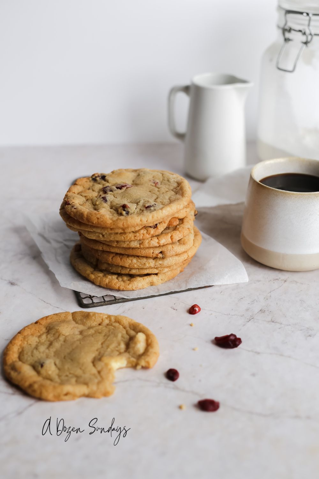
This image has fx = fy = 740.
From the lens, the white ceramic jug at (212, 124) is about 27.7 inches away.
Looking at the crumpled baking paper at (191, 277) and the bitten cookie at (76, 354), what sits nearer the lens is the bitten cookie.
The longest visible dimension of the metal clasp on jar at (288, 39) is 2.2 inches.
The true width of the stack of cookies at (131, 227) is 3.9 inches.
Width-wise, the white ceramic jug at (212, 124) comes in at 3.9 inches.
